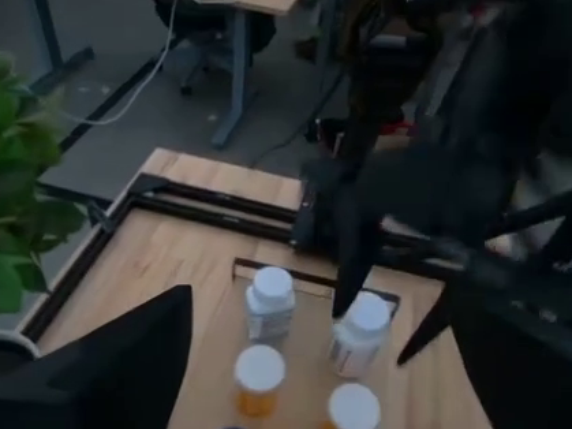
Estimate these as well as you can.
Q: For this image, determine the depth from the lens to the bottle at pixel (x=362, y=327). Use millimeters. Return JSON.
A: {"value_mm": 415}
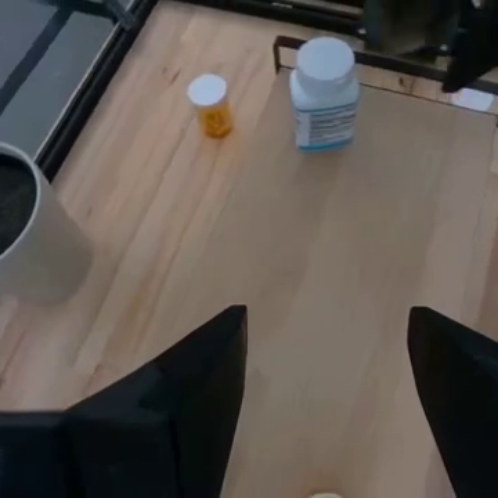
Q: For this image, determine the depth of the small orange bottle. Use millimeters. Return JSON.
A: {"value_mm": 508}
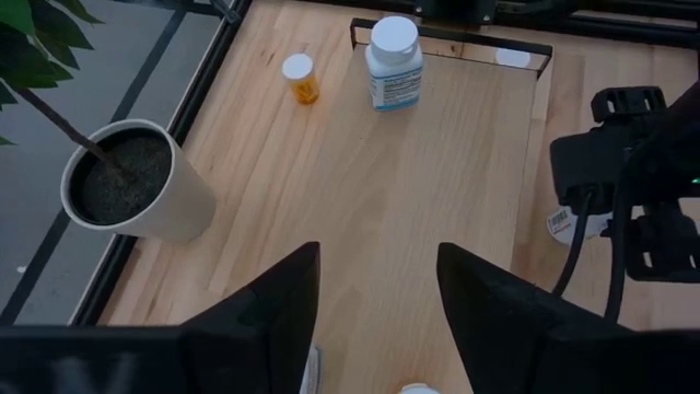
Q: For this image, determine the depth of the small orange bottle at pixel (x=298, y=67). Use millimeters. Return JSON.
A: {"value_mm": 503}
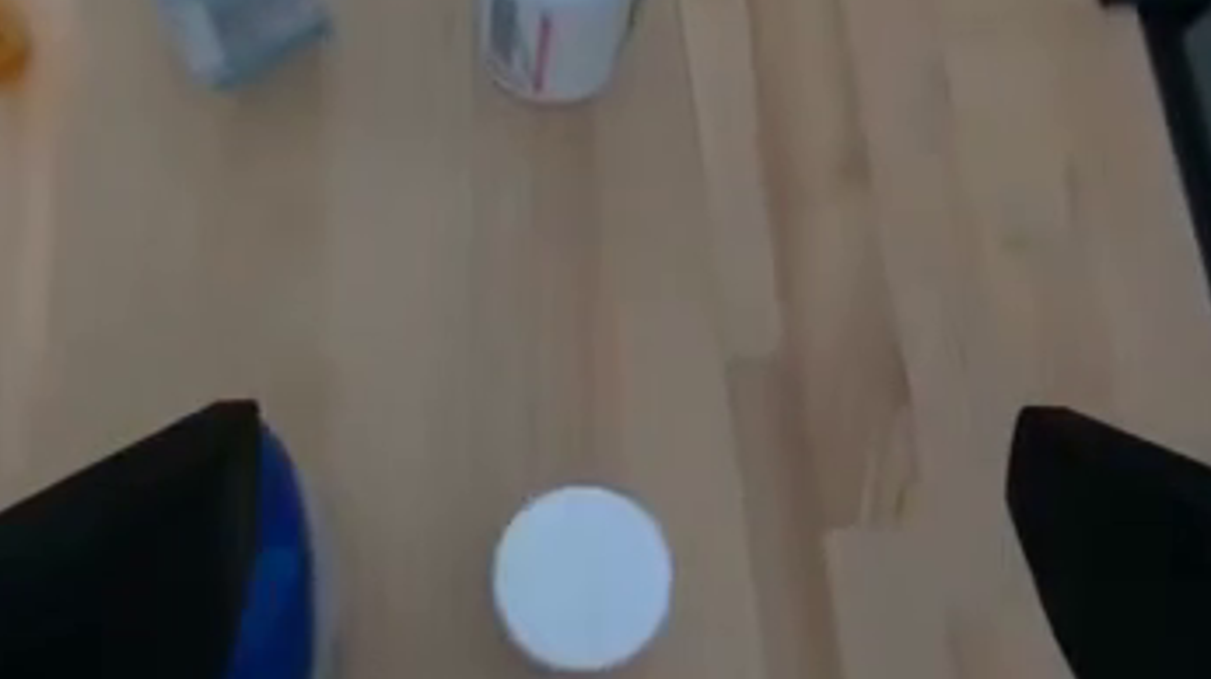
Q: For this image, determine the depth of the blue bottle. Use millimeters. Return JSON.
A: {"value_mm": 225}
